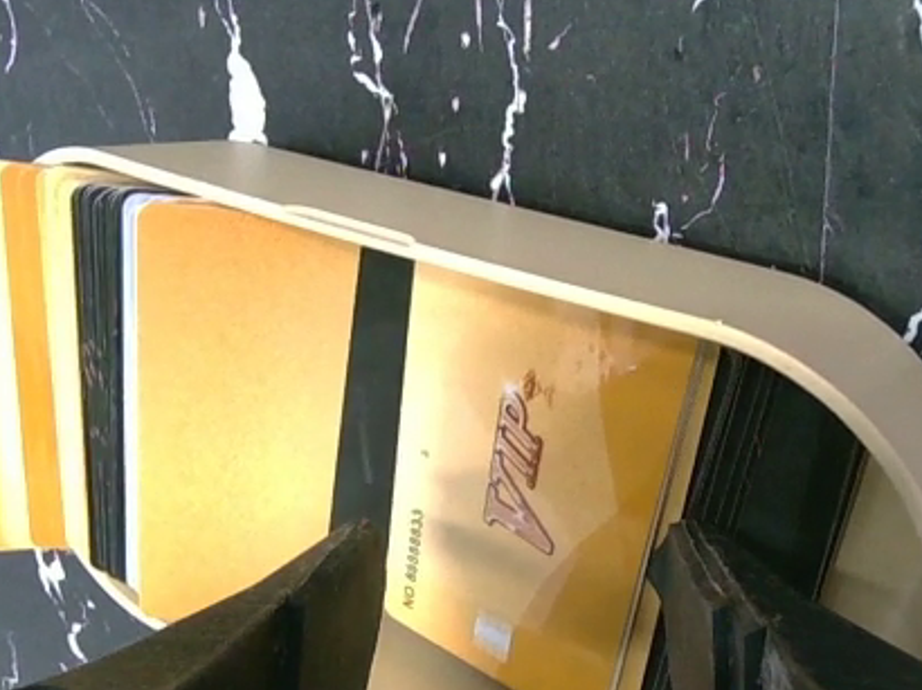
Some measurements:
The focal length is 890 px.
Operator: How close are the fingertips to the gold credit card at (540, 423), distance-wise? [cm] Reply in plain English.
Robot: From the end effector fingertips to the gold credit card at (540, 423) it is 1.9 centimeters.
